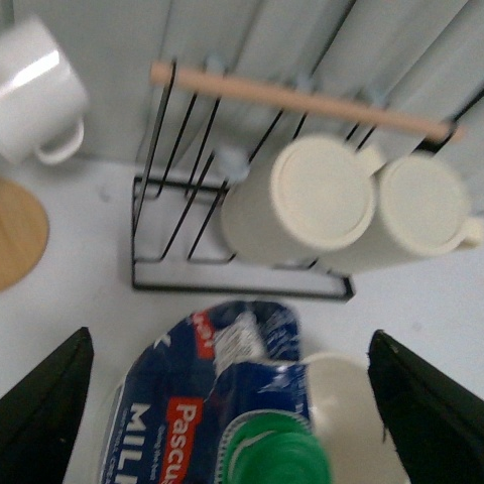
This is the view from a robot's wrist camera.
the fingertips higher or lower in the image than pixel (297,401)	higher
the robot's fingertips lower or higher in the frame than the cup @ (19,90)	lower
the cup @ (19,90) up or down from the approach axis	up
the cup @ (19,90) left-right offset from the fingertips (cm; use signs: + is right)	-11
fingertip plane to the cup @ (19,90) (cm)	17
